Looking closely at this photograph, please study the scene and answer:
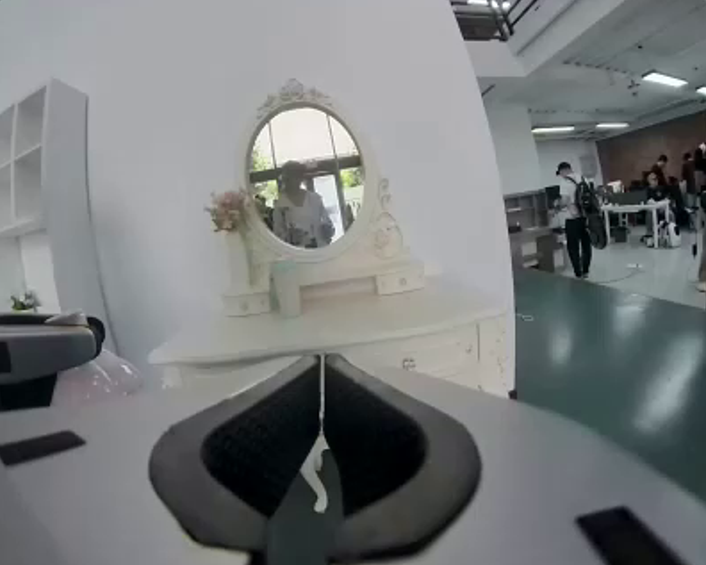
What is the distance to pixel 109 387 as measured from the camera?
150 millimetres

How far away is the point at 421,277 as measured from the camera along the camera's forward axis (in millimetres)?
928

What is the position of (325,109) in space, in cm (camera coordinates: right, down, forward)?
(-9.7, -65.3, 88.3)

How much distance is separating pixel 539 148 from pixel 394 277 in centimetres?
487.2

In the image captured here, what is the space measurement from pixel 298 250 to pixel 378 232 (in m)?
0.310

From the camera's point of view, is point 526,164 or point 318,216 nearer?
point 318,216

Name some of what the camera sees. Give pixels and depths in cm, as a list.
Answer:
- bench (341, 328): 71.5 cm

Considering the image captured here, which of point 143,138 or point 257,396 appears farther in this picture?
point 143,138

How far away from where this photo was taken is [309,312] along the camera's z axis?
2.860ft

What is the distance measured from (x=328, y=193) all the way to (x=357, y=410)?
3.206 feet

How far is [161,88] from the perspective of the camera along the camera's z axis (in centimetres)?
78.1

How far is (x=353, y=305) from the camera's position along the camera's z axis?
874 millimetres

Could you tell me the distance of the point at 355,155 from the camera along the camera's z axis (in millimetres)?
963

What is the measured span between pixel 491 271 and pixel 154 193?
4.752 ft

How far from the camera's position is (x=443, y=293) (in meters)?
0.858

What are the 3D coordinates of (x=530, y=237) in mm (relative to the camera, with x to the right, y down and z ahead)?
(2826, -608, 3887)

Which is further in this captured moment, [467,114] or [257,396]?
[467,114]

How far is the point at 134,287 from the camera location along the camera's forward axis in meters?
0.960
